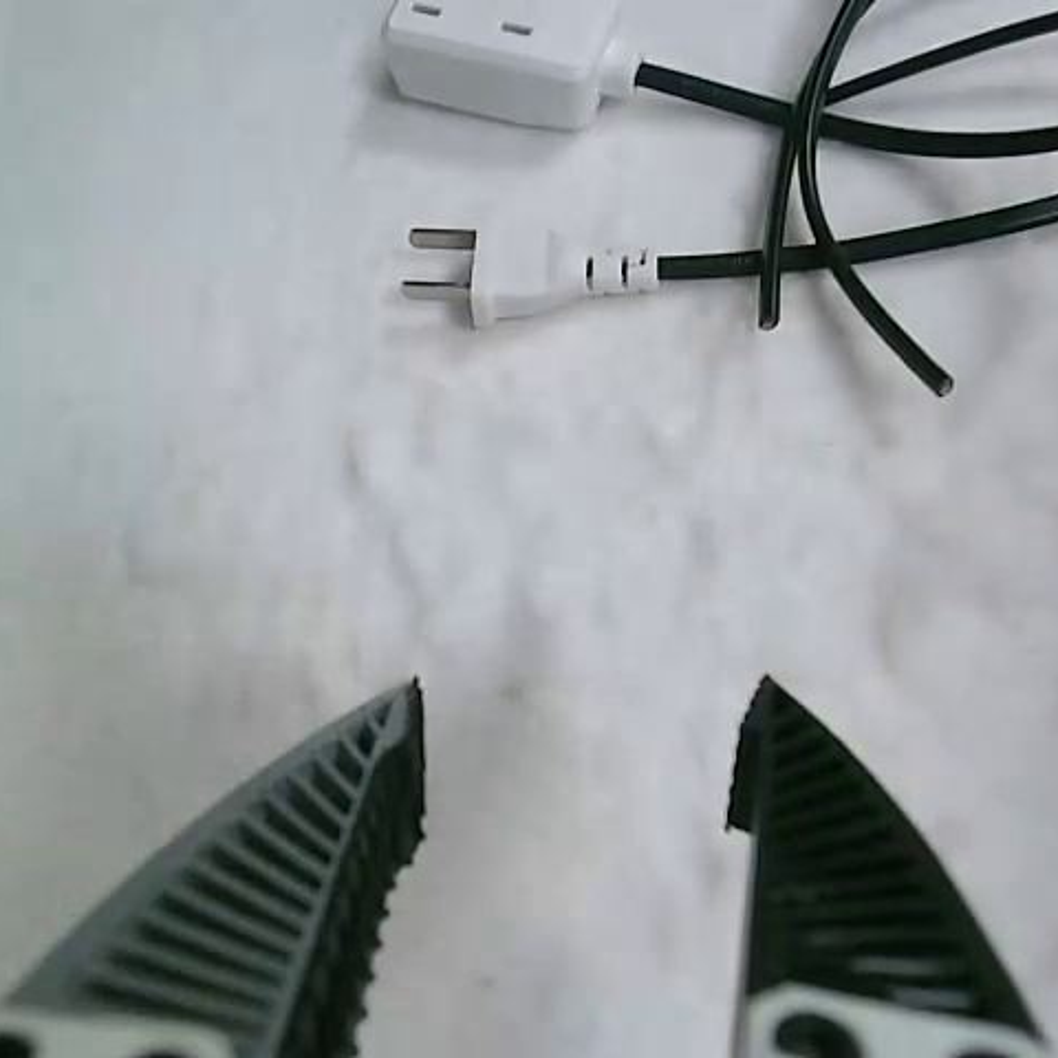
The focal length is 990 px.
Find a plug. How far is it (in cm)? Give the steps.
Location: (512, 60)
Opposite edges: (389, 65), (638, 65)
Span in pixels = 638 - 389 = 249 px
Real span ≈ 5.5 cm
Depth = focal length × real span / span in pixels = 990 × 5.5 / 249 = 21.9 cm
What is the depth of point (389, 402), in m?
0.212
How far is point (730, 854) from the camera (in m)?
0.167
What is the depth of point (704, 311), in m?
0.202
